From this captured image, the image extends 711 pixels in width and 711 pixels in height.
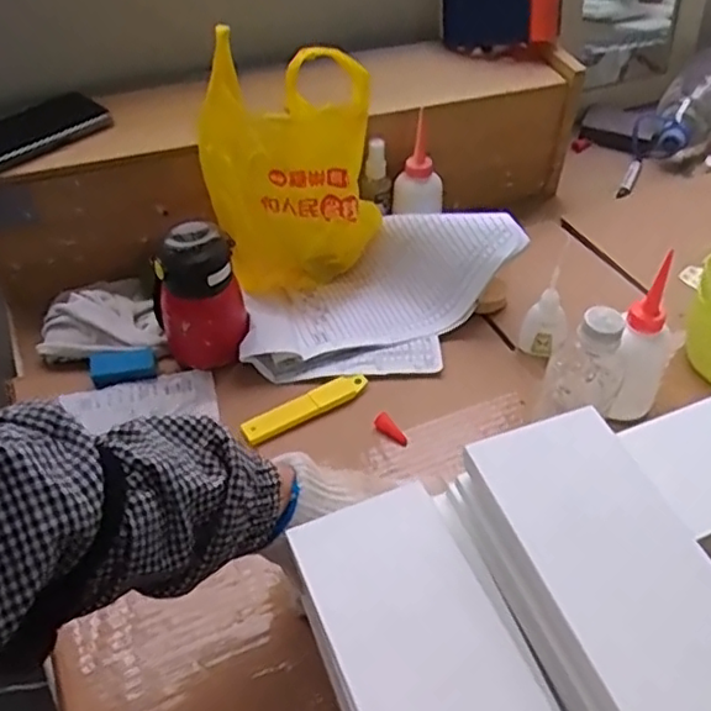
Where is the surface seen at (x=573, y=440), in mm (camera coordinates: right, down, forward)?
(117, 45, 389)

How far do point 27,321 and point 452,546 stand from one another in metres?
0.63

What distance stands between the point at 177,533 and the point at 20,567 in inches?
3.27

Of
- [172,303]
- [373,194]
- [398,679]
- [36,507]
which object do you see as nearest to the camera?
[36,507]

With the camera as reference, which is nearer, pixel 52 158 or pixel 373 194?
pixel 52 158

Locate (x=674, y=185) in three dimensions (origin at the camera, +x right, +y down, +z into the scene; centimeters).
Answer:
(42.4, -22.5, 96.3)

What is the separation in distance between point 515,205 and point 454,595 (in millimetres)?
629

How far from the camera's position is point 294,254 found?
2.532ft

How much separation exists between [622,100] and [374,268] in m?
0.65

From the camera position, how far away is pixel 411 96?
0.82m

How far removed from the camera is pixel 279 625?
21.26 inches

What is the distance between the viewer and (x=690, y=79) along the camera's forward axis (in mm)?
1051

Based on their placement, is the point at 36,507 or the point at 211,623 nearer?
the point at 36,507

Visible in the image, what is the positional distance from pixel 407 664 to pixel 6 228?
22.62 inches

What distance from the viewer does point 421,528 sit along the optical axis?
0.42 m

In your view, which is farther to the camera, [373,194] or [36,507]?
[373,194]

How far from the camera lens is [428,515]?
0.41 meters

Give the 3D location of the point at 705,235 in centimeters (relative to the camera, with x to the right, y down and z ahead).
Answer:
(42.4, -14.6, 88.0)

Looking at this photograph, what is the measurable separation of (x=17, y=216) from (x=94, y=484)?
489 millimetres

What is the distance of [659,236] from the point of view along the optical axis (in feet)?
2.91

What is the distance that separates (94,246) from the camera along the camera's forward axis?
77.6 centimetres

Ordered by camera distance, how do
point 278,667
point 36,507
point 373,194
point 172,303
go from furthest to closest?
point 373,194
point 172,303
point 278,667
point 36,507

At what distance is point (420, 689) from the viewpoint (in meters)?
0.43
